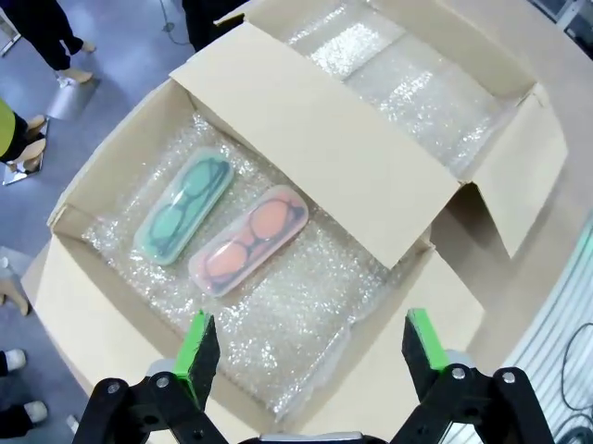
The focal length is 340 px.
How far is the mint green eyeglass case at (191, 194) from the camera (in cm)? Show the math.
Real size: about 17.2 cm
Edge pixels: (146, 257), (222, 153)
Apparent size = sqrt((222 - 146)^2 + (257 - 153)^2) = 129 px
Distance = focal length * real size / apparent size = 340 * 17.2 / 129 = 45.3 cm
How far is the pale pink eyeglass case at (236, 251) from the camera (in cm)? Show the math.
Real size: about 17.3 cm
Edge pixels: (198, 285), (300, 196)
Apparent size = sqrt((300 - 198)^2 + (285 - 196)^2) = 135 px
Distance = focal length * real size / apparent size = 340 * 17.3 / 135 = 43.6 cm
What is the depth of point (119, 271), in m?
0.42
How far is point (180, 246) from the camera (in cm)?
41.0
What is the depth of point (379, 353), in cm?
30.3
